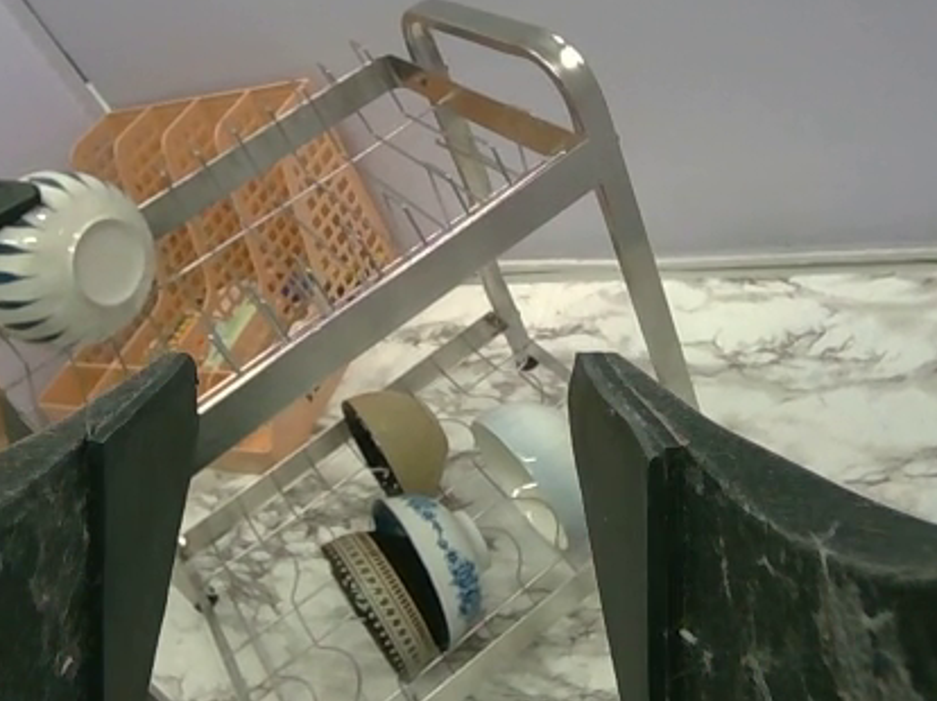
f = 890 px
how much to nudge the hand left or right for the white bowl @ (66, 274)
19.6 cm to the left
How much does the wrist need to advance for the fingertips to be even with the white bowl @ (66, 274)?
24.0 cm
